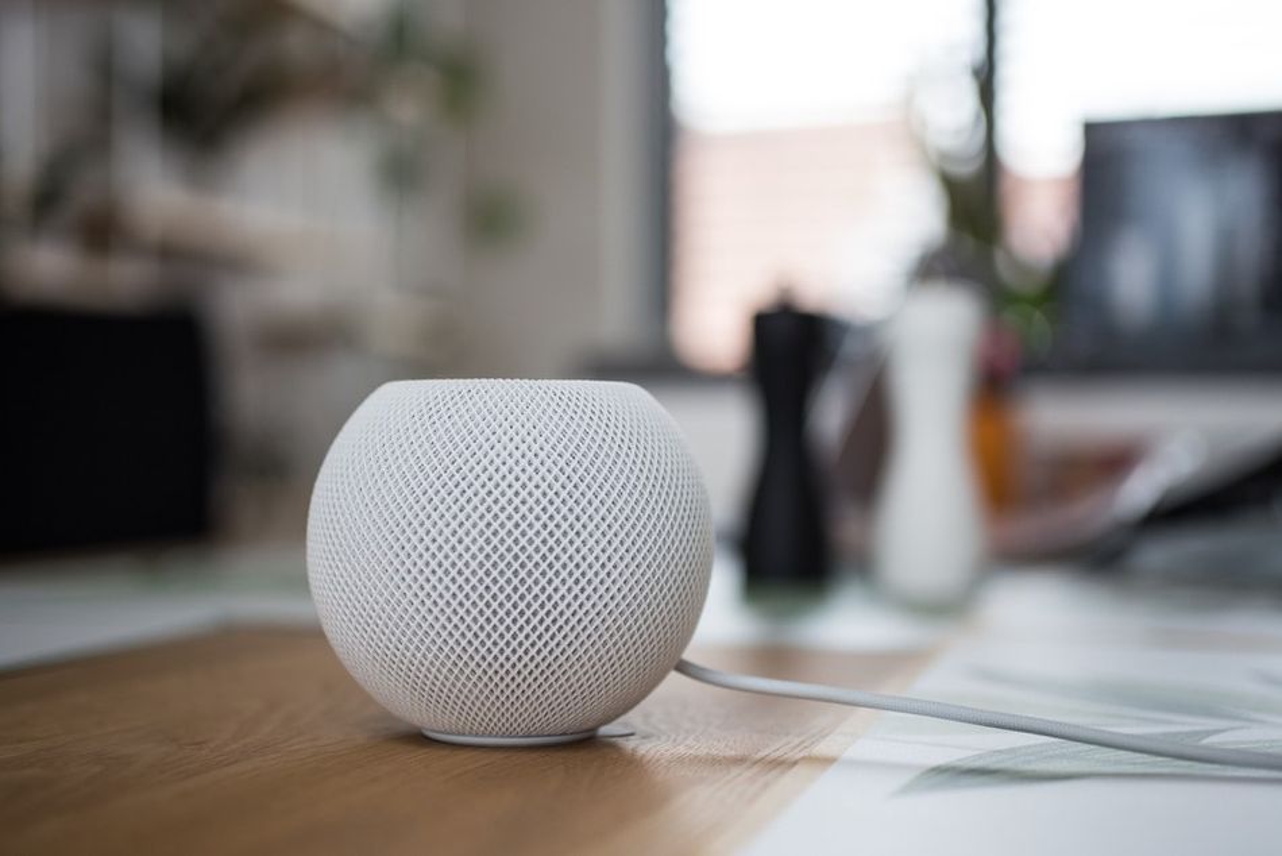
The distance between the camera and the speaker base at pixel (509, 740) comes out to 58.4 cm.
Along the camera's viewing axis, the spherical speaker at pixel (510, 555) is 56.5 cm out.
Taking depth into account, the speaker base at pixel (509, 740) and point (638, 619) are 5.1 cm apart.
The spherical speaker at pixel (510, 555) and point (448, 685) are 4.1 cm apart.
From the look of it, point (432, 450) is 57.4 cm from the camera.
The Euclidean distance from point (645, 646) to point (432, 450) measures 8.2 cm.
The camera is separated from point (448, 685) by 57.2 cm.
